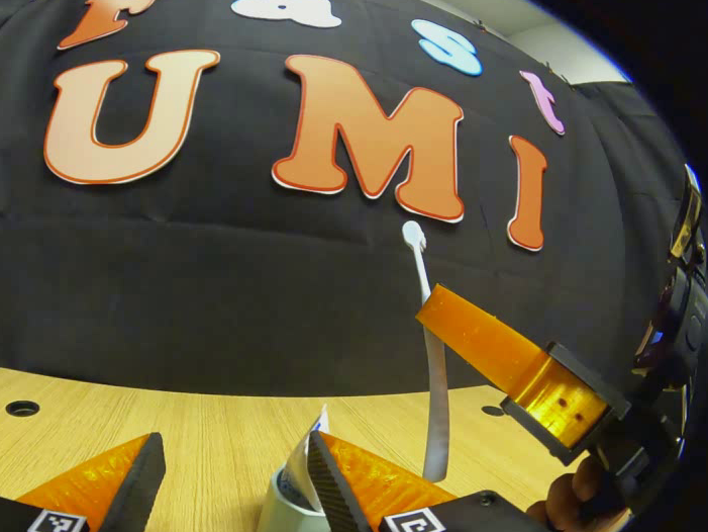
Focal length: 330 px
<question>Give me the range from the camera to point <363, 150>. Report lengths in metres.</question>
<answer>The camera is 0.560 m from point <363, 150>.</answer>
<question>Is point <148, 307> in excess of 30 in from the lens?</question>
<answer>no</answer>
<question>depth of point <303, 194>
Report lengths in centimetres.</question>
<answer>It's 52.7 cm away.</answer>
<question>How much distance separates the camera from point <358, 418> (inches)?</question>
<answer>Point <358, 418> sits about 20.4 in away.</answer>
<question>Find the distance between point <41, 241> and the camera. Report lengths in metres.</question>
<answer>I'd say 0.347 m.</answer>
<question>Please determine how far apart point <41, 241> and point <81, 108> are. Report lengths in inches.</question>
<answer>Close to 11.2 in.</answer>
